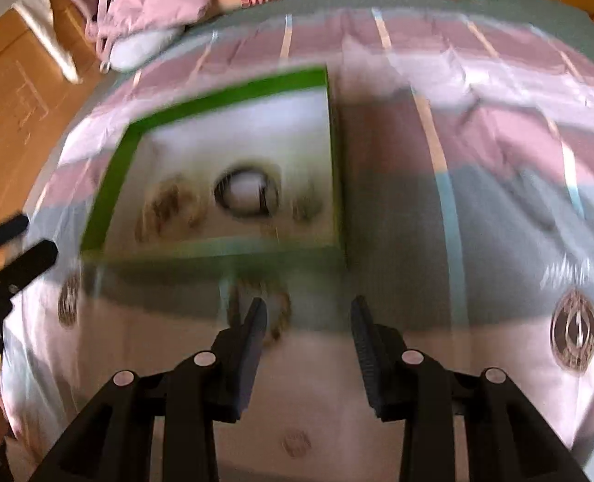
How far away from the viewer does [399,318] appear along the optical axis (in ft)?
0.691

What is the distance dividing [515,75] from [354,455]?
531 millimetres

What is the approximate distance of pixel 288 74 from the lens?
269 mm

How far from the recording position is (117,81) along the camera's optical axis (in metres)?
0.615

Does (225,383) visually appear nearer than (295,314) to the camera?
Yes

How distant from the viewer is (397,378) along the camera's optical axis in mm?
73

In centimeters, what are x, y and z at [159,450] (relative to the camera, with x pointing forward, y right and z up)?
(20.2, -14.1, -21.1)

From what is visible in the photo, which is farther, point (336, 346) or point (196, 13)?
point (196, 13)

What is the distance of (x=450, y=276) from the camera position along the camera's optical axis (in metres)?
0.213

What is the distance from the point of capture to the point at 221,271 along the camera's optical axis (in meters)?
0.241

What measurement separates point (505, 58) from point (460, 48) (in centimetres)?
8.5

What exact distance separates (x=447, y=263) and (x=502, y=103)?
228mm

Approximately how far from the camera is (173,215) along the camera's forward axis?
12.24 inches

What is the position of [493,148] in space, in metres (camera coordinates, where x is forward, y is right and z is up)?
(0.246, 0.215, 0.101)

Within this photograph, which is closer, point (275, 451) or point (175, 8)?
point (275, 451)

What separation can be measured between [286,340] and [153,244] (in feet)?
0.638

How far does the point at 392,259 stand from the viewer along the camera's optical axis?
232 mm

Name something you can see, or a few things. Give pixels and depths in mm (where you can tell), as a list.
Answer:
- black bracelet (248, 193)
- bedspread (521, 173): 215 mm
- tray (114, 181): 298 mm
- beaded bracelet (285, 308)
